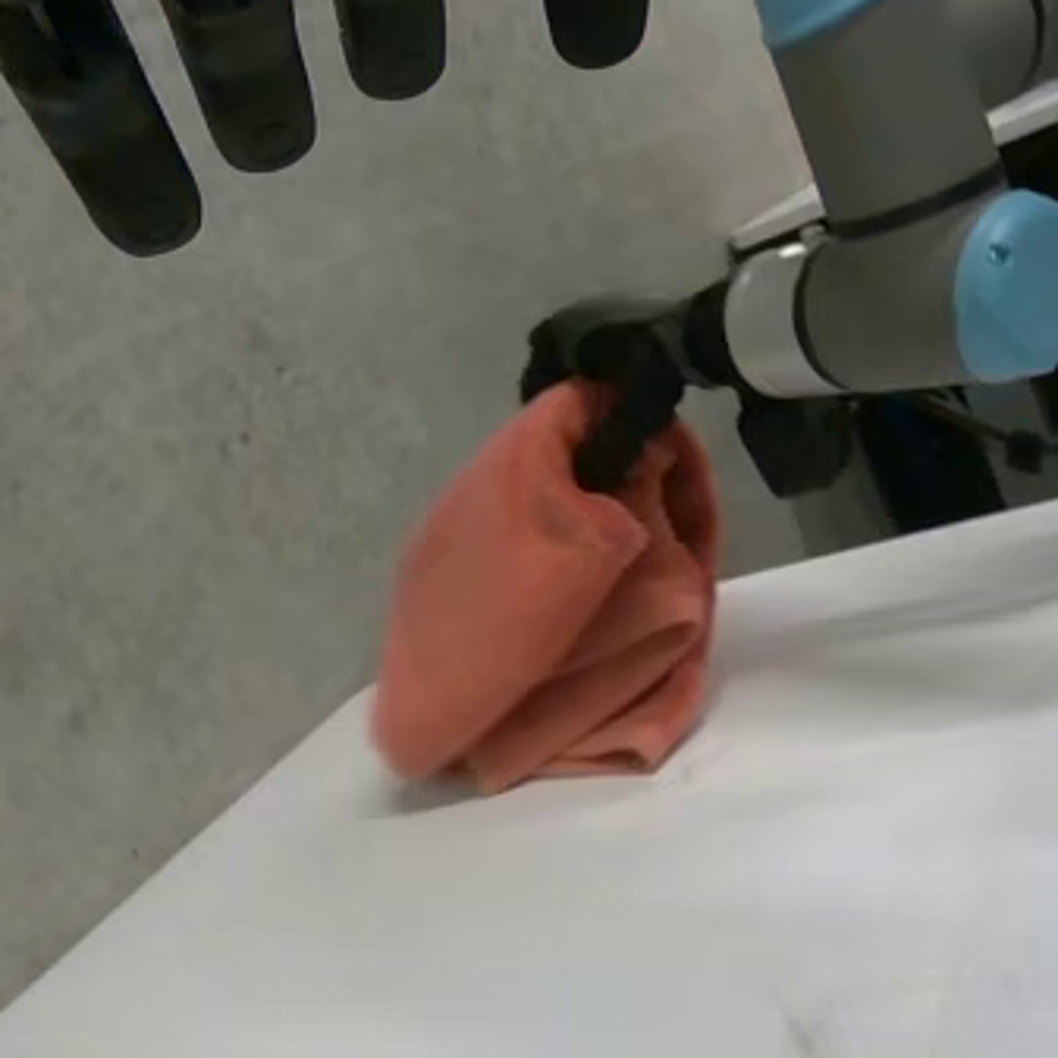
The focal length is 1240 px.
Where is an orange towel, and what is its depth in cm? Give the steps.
Pixel: (547, 645)
Opposite edges: (403, 563), (712, 620)
Span in pixels = sqrt((712 - 403)^2 + (620 - 563)^2) = 314 px
Physical span ≈ 15.9 cm
Depth = focal length * physical span / span in pixels = 1240 * 15.9 / 314 = 62.8 cm
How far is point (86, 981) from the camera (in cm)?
65.5
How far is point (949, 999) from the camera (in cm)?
36.5
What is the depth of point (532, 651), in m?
0.592
